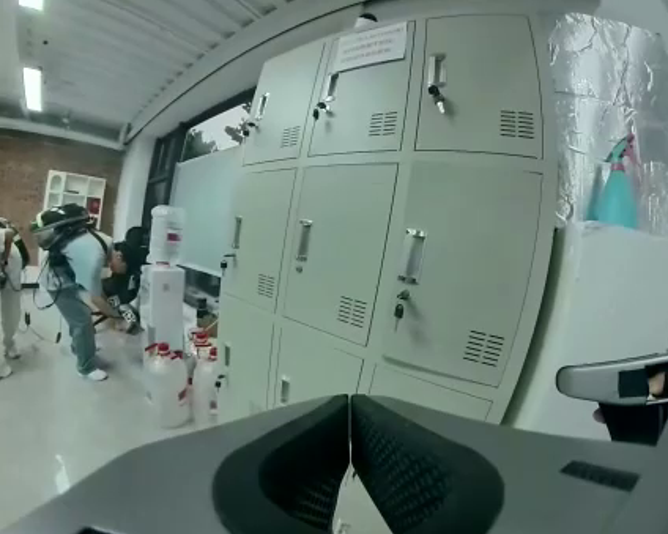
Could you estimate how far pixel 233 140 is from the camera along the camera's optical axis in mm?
2359

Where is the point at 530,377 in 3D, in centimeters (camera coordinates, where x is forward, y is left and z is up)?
(36.4, -38.9, -21.9)

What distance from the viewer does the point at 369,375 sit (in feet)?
1.764

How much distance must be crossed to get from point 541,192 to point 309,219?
53.4 centimetres

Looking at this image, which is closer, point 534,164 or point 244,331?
point 534,164

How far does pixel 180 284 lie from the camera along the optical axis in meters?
1.948

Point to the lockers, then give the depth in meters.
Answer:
[399, 246], 0.501 meters

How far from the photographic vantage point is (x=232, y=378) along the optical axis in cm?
84.9

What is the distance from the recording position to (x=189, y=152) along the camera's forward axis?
295.4cm

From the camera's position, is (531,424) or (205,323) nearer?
(531,424)

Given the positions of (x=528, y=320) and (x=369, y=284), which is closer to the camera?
(x=528, y=320)

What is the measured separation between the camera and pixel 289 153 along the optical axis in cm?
68.3

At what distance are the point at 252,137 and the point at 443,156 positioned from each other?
0.656 meters

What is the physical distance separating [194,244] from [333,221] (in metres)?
2.701

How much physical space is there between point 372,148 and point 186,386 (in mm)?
1732

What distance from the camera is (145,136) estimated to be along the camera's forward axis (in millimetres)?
3356

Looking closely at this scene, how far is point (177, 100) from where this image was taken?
7.970ft

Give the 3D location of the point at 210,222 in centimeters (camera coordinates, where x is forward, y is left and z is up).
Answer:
(250.2, 137.5, 49.5)
